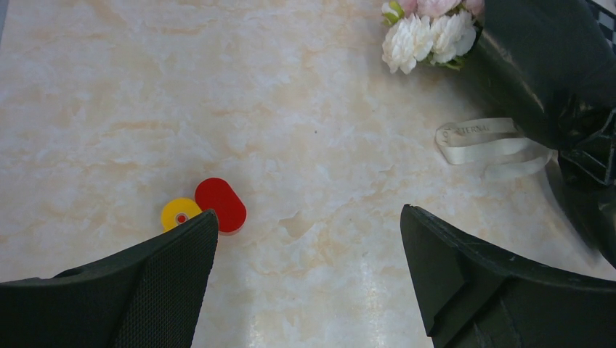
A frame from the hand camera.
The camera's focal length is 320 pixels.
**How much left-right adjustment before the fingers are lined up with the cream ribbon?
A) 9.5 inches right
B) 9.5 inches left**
A

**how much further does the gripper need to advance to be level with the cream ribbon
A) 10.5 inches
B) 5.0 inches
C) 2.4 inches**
A

